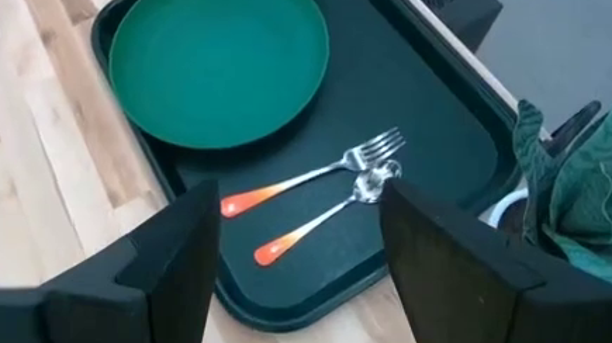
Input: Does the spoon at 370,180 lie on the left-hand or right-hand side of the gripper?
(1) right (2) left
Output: (1)
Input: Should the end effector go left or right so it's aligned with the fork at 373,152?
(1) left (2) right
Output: (2)
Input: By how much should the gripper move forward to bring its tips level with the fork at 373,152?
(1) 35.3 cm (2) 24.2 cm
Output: (1)
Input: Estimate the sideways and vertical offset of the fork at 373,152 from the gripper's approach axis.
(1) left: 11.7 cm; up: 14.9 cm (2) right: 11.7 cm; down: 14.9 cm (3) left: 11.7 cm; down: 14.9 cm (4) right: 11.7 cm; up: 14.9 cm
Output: (2)
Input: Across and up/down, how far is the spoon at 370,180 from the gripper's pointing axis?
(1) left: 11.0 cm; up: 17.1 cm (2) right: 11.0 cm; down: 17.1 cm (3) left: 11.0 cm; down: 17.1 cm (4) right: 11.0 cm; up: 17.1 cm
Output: (2)
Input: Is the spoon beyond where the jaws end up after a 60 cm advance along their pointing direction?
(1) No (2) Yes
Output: (1)
